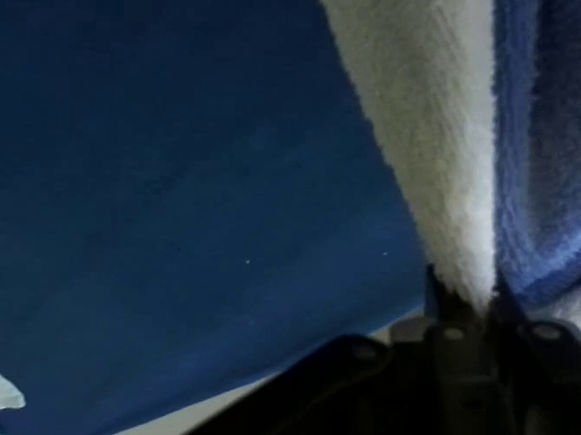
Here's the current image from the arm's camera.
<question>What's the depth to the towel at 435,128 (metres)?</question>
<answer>It's about 0.126 m away.</answer>
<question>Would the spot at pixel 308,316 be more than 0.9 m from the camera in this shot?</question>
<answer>No.</answer>
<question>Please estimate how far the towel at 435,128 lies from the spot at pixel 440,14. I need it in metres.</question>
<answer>That's roughly 0.022 m.</answer>
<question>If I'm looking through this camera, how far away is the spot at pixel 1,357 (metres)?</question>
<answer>The spot at pixel 1,357 sits about 0.498 m away.</answer>
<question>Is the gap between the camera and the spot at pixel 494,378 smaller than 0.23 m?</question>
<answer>Yes.</answer>
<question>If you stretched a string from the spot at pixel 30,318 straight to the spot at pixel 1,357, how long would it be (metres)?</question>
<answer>Estimated: 0.061 m.</answer>
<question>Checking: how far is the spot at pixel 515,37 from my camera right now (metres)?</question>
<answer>The depth is 0.132 m.</answer>
